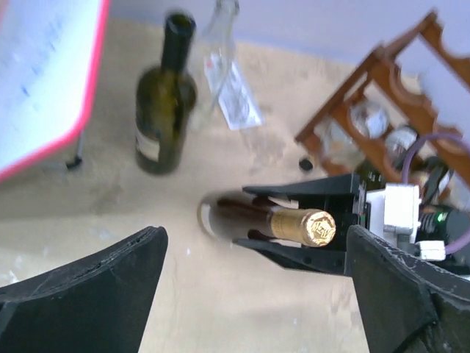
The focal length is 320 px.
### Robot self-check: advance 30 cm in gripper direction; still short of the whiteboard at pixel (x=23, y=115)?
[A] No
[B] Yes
[A] No

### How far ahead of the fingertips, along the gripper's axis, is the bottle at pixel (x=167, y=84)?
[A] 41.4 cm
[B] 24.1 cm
[B] 24.1 cm

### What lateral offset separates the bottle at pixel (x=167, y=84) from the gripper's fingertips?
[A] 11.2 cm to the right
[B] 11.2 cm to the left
[B] 11.2 cm to the left

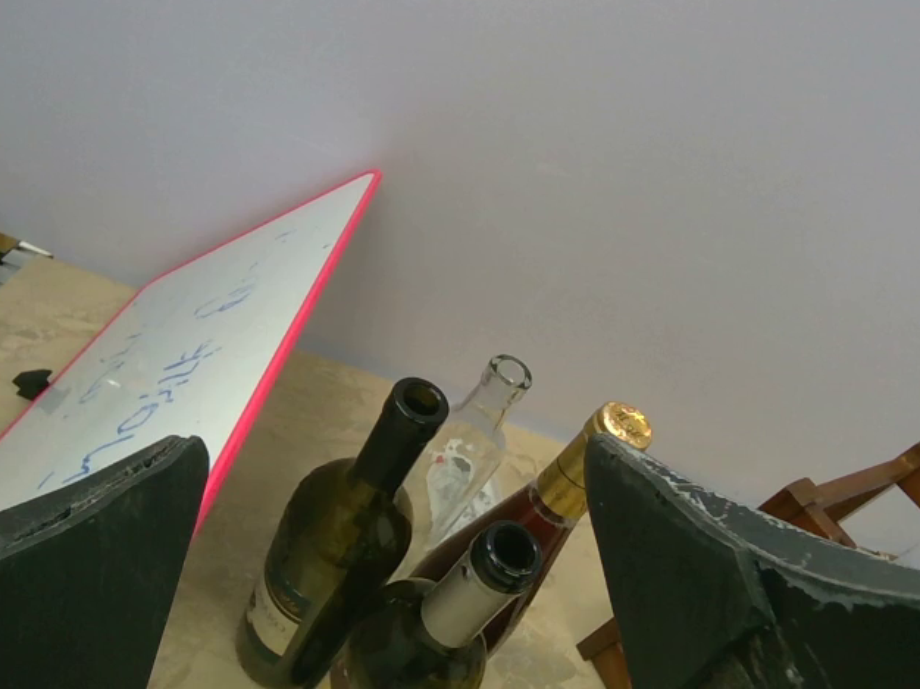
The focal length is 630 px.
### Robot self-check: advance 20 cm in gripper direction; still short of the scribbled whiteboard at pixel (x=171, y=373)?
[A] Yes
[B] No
[B] No

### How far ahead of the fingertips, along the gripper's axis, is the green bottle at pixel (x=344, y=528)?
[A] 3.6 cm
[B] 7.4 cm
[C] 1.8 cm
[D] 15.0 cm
[B] 7.4 cm

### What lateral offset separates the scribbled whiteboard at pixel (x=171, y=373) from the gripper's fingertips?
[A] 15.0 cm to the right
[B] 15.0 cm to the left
[B] 15.0 cm to the left

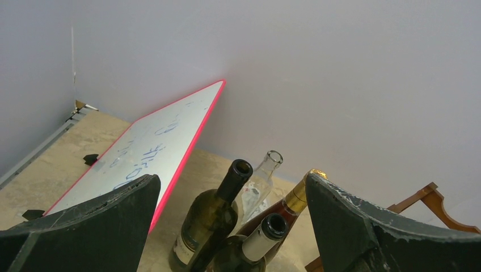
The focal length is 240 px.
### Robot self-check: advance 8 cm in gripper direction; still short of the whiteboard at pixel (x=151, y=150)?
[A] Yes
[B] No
[A] Yes

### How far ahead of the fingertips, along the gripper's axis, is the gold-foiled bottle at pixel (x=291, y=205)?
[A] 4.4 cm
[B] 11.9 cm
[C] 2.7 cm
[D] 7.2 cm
[D] 7.2 cm

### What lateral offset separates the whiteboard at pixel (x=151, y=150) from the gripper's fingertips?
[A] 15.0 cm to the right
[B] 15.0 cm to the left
[B] 15.0 cm to the left

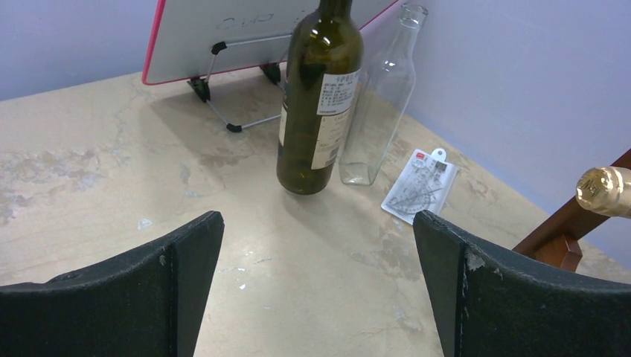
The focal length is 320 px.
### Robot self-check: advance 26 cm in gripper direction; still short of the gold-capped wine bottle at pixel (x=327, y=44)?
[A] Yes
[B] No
[B] No

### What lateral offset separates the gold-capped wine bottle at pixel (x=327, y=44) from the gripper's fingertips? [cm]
0.7 cm to the right

